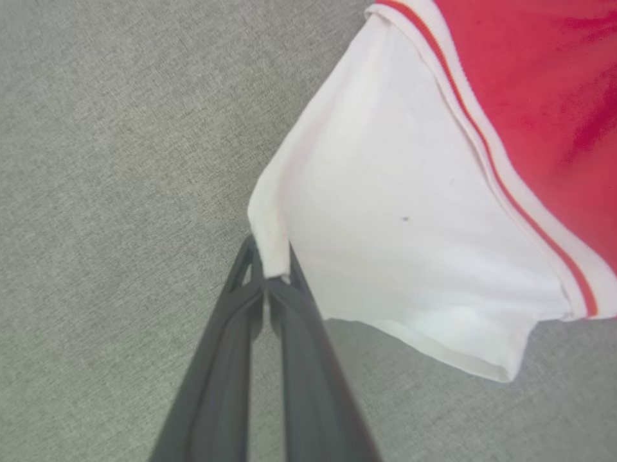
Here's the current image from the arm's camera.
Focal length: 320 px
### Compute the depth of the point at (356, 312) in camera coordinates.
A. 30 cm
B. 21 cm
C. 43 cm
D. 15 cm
D.

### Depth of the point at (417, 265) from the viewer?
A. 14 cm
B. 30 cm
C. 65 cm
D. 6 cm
A.

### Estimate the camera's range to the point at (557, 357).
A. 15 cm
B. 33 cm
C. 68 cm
A.

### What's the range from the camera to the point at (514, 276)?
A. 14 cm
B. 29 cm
A.

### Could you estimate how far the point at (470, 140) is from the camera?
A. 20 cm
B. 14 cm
B.

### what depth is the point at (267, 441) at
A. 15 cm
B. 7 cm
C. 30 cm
A.

